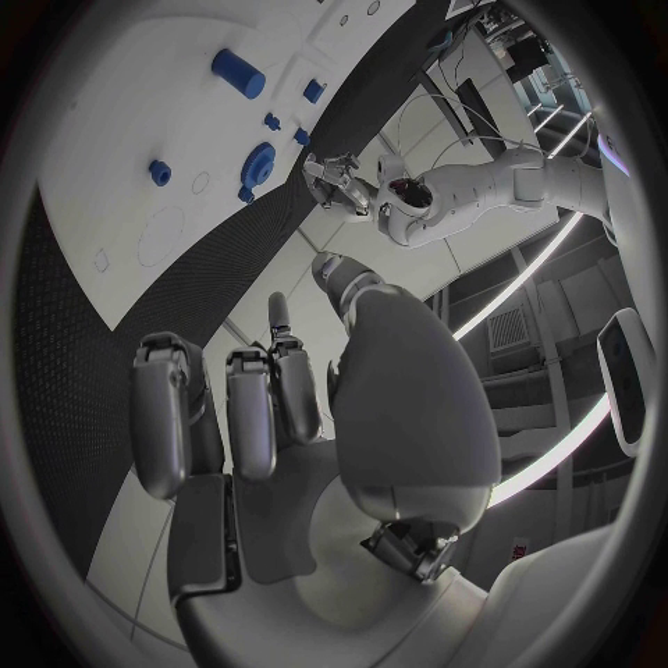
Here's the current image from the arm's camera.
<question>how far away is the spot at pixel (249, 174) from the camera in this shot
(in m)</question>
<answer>Maybe 0.211m.</answer>
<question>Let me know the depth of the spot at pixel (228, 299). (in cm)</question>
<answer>The camera is 67.1cm from the spot at pixel (228, 299).</answer>
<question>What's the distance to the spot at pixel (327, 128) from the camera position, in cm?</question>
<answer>It's 34.7cm away.</answer>
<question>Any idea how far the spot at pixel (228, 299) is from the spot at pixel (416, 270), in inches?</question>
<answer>Roughly 52.9in in a straight line.</answer>
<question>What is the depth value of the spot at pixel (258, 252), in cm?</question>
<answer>About 63.8cm.</answer>
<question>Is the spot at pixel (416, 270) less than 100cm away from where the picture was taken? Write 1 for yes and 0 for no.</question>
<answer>0</answer>
